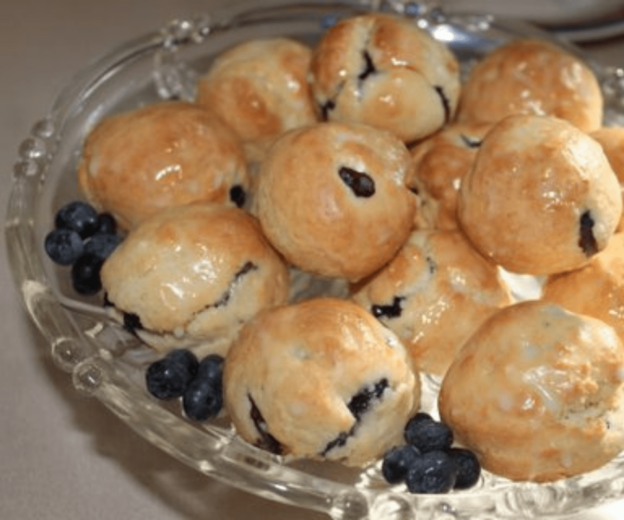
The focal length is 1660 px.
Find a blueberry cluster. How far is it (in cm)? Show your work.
Pixel: (430, 459)
Opposite edges: (391, 449), (480, 472)
Size in the image = sqrt((480 - 391)^2 + (472 - 449)^2) = 92 px
Physical size ≈ 2.6 cm
Distance from the camera = focal length * physical size / size in the image = 1660 * 2.6 / 92 = 46.9 cm
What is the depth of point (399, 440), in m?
0.494
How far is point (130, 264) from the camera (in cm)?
51.5
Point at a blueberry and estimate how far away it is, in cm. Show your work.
Pixel: (431, 473)
Opposite edges: (405, 482), (456, 464)
Size in the image = sqrt((456 - 405)^2 + (482 - 464)^2) = 54 px
Physical size ≈ 1.5 cm
Distance from the camera = focal length * physical size / size in the image = 1660 * 1.5 / 54 = 46.1 cm
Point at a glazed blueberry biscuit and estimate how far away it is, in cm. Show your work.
Pixel: (319, 382)
Opposite edges: (225, 365), (418, 401)
Size in the image = sqrt((418 - 225)^2 + (401 - 365)^2) = 196 px
Physical size ≈ 5.7 cm
Distance from the camera = focal length * physical size / size in the image = 1660 * 5.7 / 196 = 48.3 cm
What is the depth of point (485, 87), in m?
0.585
